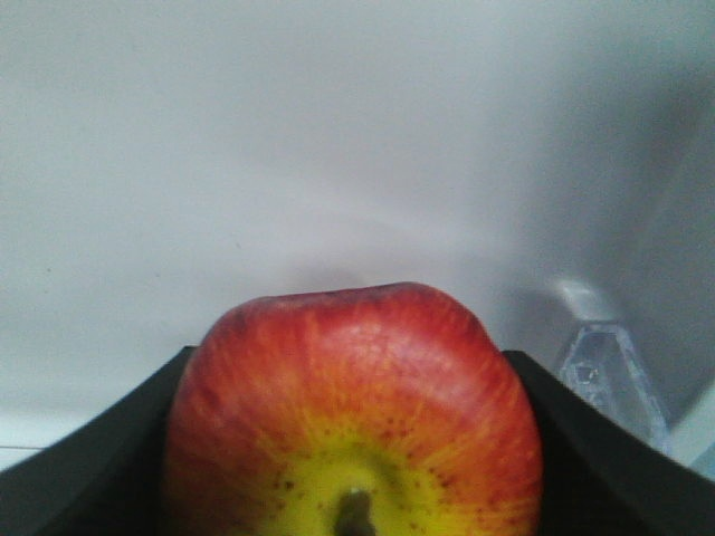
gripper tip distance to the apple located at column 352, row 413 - 3.8 centimetres
